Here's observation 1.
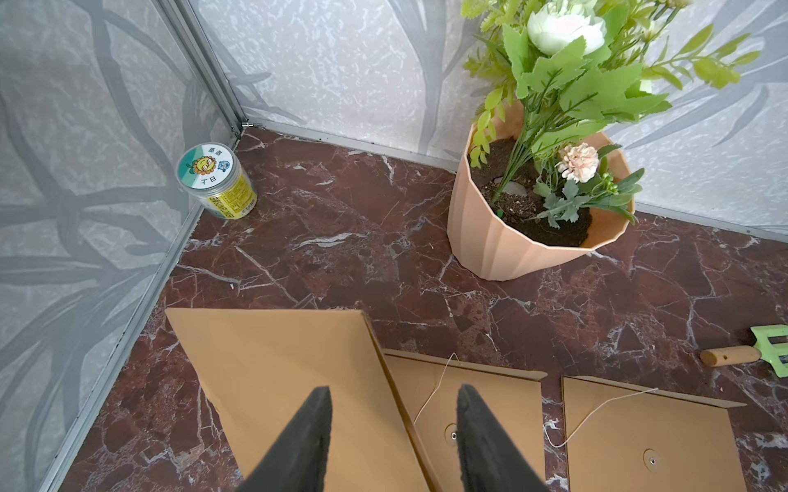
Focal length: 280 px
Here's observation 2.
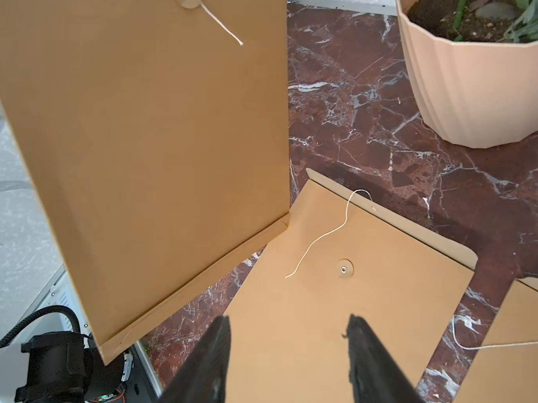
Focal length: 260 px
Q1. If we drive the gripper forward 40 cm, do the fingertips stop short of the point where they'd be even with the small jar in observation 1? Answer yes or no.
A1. No

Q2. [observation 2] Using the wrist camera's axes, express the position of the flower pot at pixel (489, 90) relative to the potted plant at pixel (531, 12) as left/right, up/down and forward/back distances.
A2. Left by 2.0 cm, down by 5.5 cm, forward by 1.9 cm

